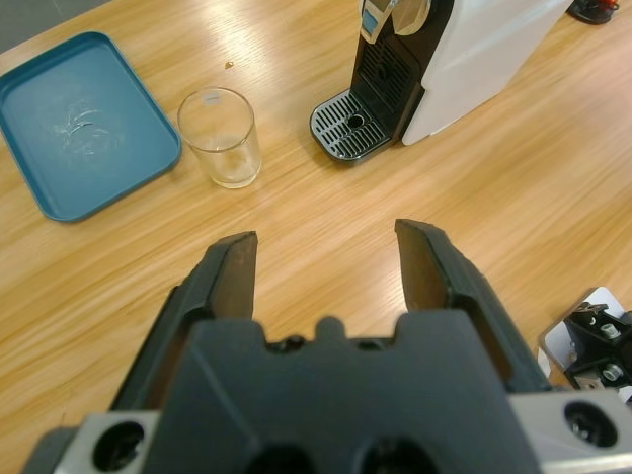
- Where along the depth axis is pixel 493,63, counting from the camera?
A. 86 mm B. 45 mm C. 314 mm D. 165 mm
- C. 314 mm
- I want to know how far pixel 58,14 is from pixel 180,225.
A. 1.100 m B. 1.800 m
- B. 1.800 m
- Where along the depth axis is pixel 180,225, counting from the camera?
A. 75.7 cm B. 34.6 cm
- B. 34.6 cm
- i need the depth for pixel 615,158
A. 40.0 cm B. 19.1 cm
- A. 40.0 cm
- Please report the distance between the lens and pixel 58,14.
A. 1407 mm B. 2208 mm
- A. 1407 mm
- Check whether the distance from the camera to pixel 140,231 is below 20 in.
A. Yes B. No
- A. Yes
